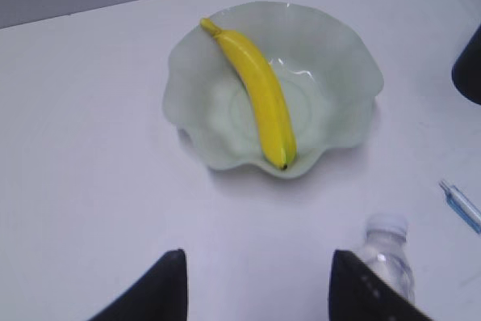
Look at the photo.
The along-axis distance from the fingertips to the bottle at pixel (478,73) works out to 32 centimetres.
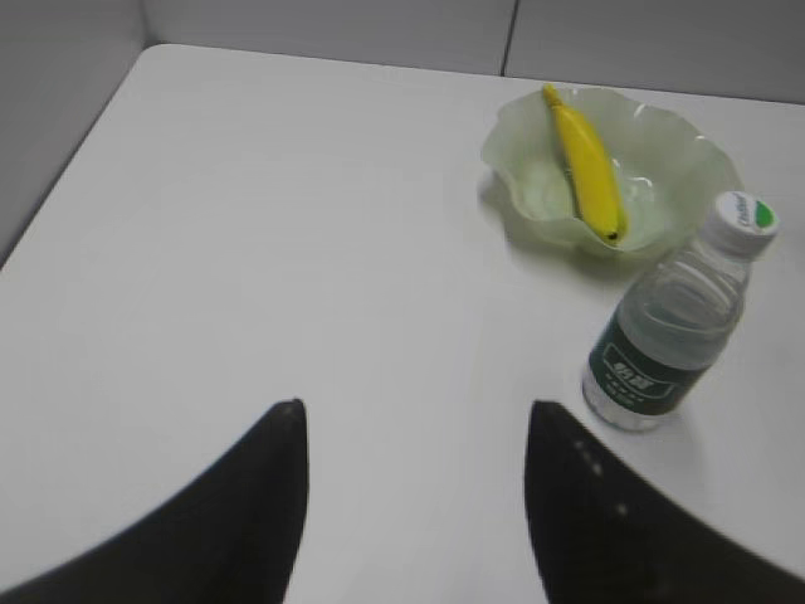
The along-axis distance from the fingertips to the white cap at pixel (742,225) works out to 18 centimetres.
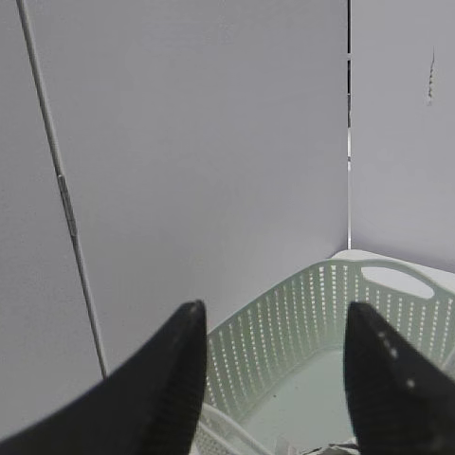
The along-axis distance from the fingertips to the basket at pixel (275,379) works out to 28 centimetres.
